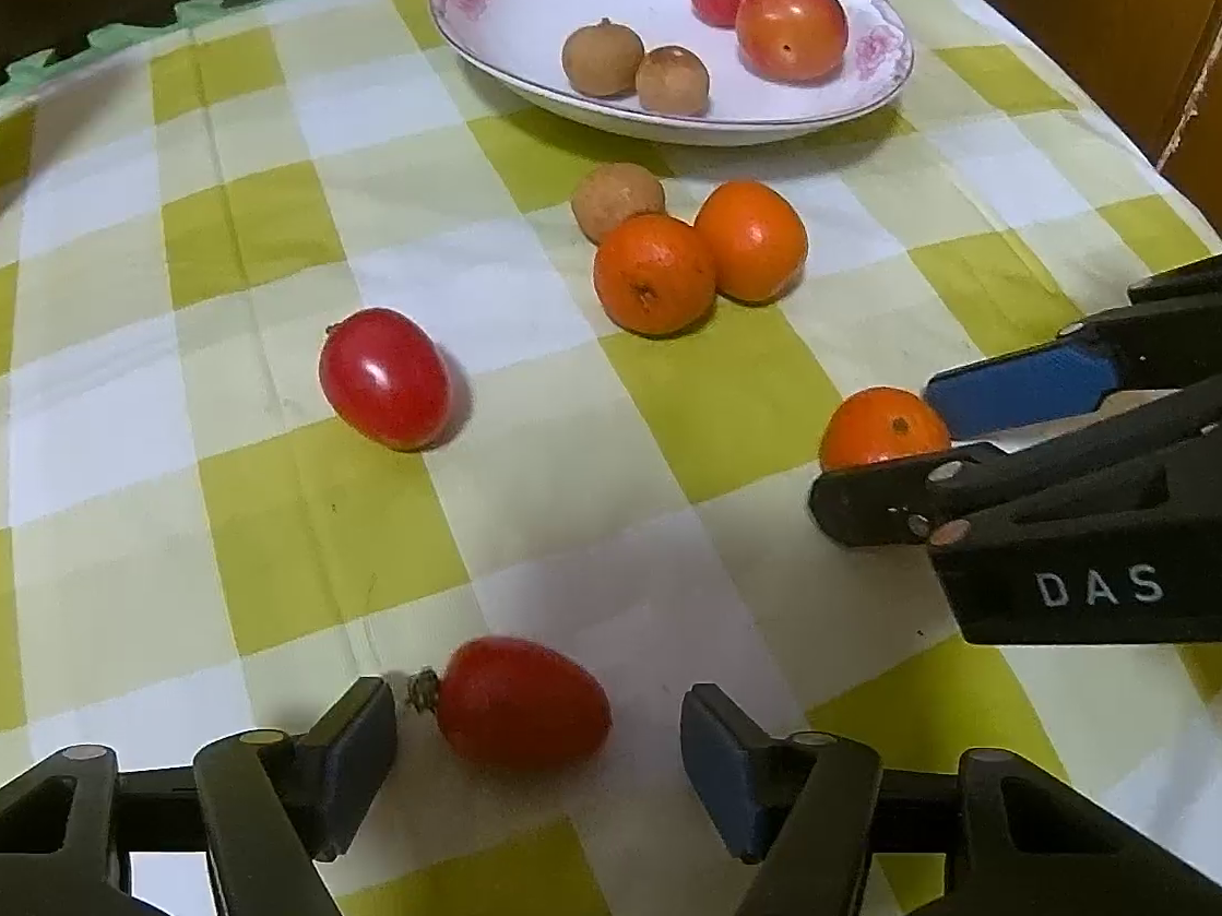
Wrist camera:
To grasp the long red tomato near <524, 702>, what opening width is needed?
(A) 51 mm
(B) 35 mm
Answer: B
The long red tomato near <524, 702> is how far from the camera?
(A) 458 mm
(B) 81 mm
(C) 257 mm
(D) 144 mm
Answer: D
